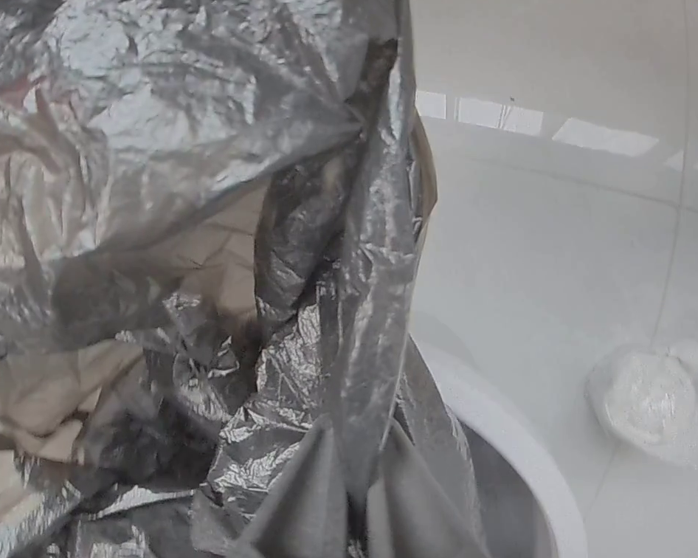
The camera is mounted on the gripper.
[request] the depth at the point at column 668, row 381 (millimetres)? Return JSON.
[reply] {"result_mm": 250}
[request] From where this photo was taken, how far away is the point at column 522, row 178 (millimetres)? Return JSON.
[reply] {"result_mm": 332}
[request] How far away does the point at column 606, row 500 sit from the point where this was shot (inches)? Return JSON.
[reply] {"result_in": 13.1}
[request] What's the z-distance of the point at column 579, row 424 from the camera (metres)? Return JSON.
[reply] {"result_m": 0.338}
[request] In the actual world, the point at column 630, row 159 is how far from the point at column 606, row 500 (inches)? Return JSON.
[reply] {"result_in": 13.7}
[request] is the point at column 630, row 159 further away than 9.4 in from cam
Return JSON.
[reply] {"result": true}
